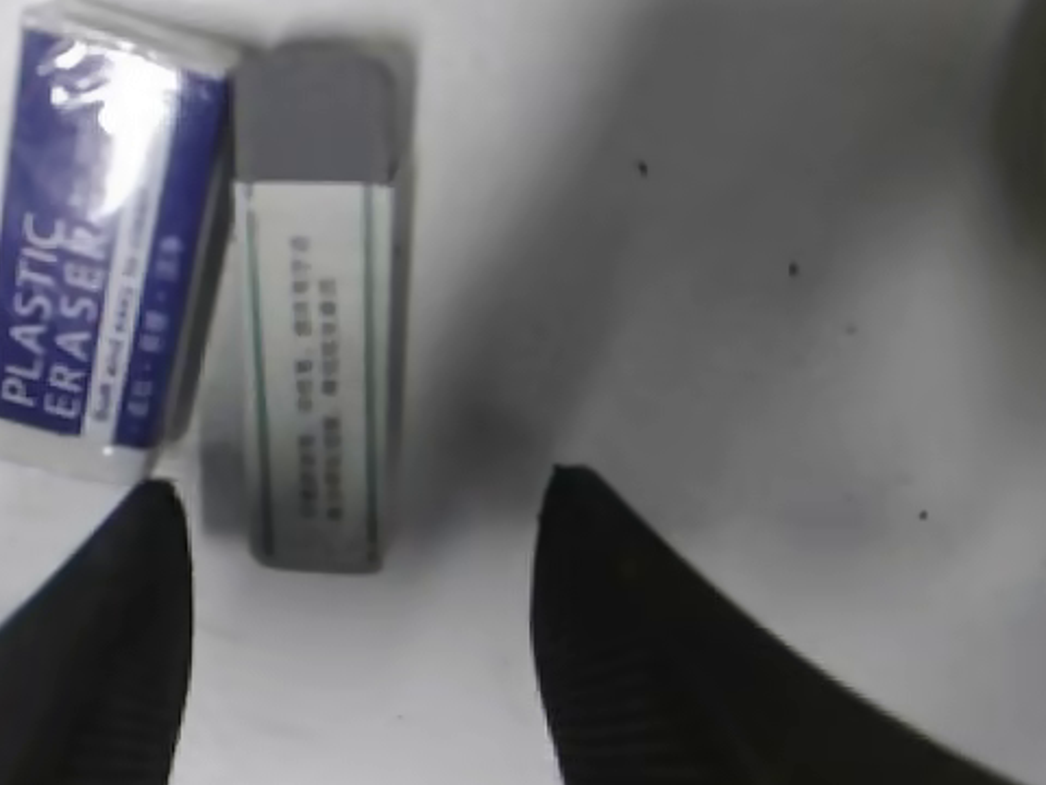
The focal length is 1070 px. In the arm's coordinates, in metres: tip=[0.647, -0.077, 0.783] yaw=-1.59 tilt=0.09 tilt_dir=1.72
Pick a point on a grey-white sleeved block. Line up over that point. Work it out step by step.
Grey-white sleeved block: at (321, 358)
Where the gripper would land: (365, 561)
Error right in the image: about -0.004 m
Error up in the image: about 0.029 m
Image right, in the arm's axes = (cos(yaw), sin(yaw)) = (cos(-1.59), sin(-1.59)) = (-0.019, -1.000)
Image up, in the arm's axes = (-sin(yaw), cos(yaw)) = (1.000, -0.019)
Move = error right * image right + error up * image up = -0.004 * (-0.019, -1.000) + 0.029 * (1.000, -0.019) = (0.029, 0.003) m
Goal = tip + move = (0.647, -0.077) + (0.029, 0.003) = (0.676, -0.074) m
Length of the move = sqrt(0.029^2 + 0.003^2) = 0.029 m
Lined up already (within 0.02 m)? 0.029 >= 0.02, so no
